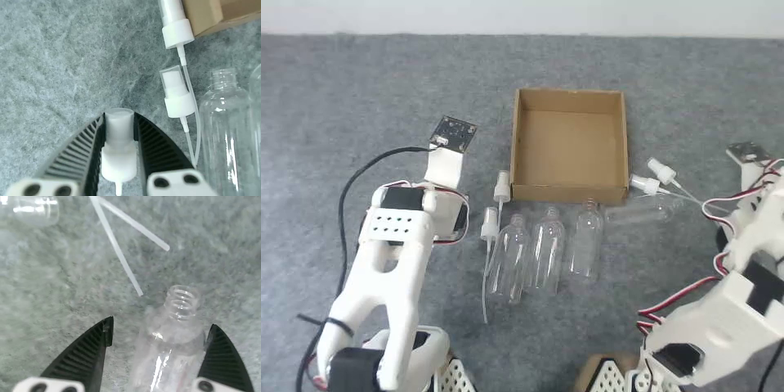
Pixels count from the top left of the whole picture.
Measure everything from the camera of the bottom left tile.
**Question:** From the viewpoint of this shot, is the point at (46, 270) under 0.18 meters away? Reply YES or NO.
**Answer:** YES

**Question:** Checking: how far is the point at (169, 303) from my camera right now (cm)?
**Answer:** The camera is 13.5 centimeters from the point at (169, 303).

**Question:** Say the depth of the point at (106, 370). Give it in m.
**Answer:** The point at (106, 370) sits about 0.170 meters away.

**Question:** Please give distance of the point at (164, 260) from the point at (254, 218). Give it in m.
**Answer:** Roughly 0.057 meters.

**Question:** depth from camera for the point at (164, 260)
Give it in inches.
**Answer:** I'd estimate 4.8 inches.

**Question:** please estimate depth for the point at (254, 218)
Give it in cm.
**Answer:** 10.7 centimeters from the camera.

